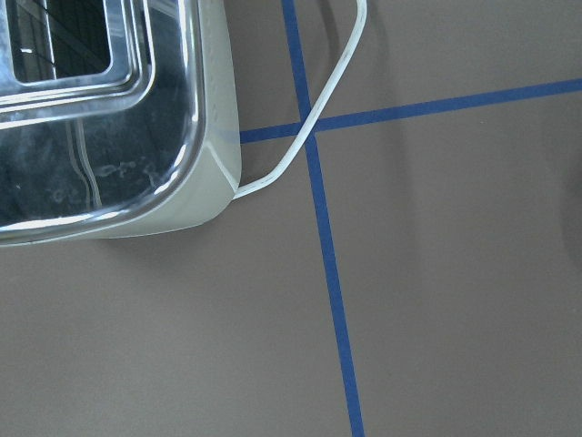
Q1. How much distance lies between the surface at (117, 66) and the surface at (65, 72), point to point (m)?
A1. I get 0.064 m.

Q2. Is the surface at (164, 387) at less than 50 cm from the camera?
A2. Yep.

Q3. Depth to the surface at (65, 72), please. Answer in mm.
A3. About 204 mm.

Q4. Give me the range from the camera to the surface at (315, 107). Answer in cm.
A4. 34.0 cm.

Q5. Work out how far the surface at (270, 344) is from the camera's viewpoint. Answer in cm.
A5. Close to 34.4 cm.

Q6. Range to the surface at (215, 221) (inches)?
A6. Roughly 13.5 in from the viewpoint.

